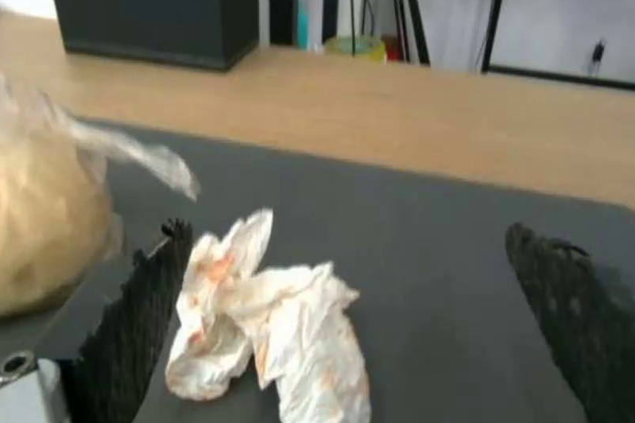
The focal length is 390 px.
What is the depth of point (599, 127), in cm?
38.5
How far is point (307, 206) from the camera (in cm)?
25.2
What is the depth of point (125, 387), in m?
0.084
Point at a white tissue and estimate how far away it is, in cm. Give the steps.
Pixel: (280, 315)
Opposite edges: (173, 343), (357, 343)
Size in the image = 357 − 173 = 184 px
Real size ≈ 7.0 cm
Depth = focal length × real size / size in the image = 390 × 7.0 / 184 = 14.8 cm
